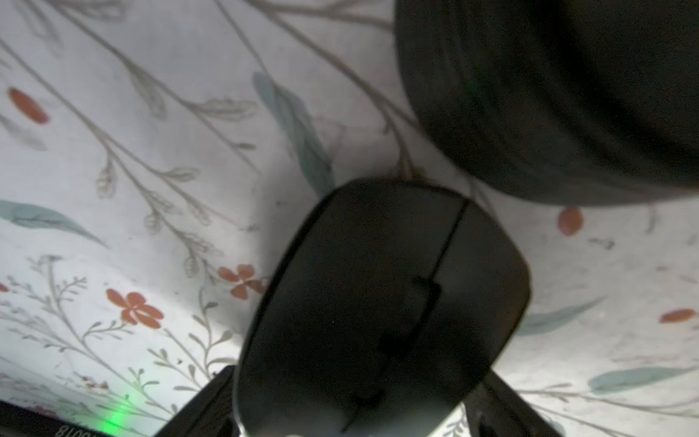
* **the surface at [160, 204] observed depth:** 71 mm.
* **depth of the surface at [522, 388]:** 98 mm.
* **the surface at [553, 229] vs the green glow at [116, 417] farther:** The green glow at [116, 417].
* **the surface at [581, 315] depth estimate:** 78 mm.
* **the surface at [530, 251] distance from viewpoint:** 68 mm.
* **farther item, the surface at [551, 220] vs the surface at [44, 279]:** The surface at [44, 279].
